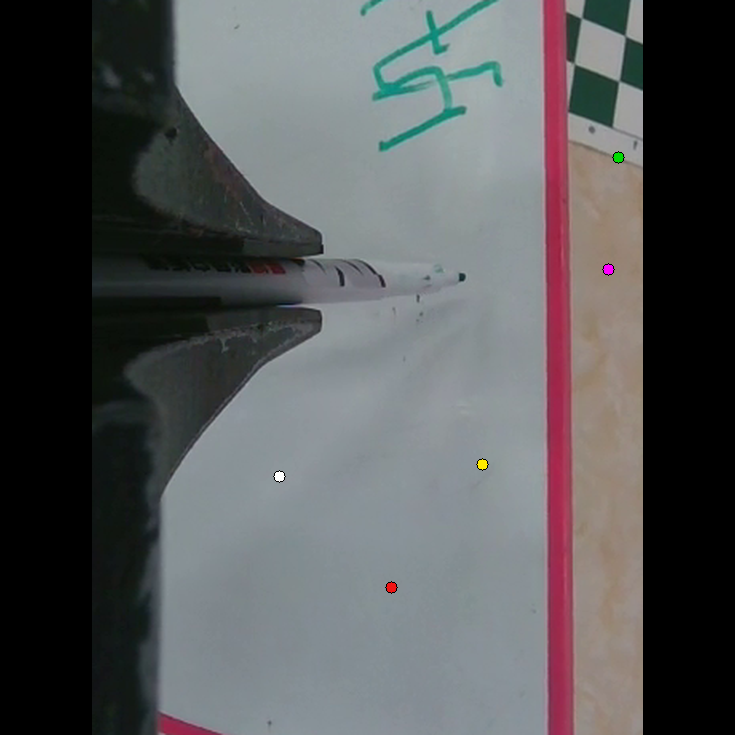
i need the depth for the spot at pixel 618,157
Approximately 46.3 centimetres.
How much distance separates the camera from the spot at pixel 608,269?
It's about 45.6 centimetres away.
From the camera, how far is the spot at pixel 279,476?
Maybe 24.0 centimetres.
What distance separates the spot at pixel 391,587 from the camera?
Close to 21.1 centimetres.
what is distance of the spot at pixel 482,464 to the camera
Approximately 19.9 centimetres.
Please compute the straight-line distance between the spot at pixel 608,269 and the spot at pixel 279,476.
~30.7 centimetres
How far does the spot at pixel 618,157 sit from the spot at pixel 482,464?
Estimated: 34.7 centimetres.
